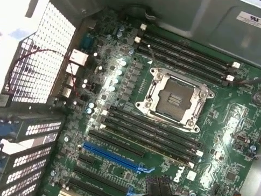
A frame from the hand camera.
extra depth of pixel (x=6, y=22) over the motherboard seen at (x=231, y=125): 2.4 inches
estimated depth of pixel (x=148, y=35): 12.8 inches
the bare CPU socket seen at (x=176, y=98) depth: 12.4 inches
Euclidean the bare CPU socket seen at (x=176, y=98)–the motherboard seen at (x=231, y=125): 3.6 inches
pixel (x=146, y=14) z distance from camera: 12.0 inches
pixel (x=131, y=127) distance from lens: 12.6 inches
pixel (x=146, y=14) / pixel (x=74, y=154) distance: 9.3 inches
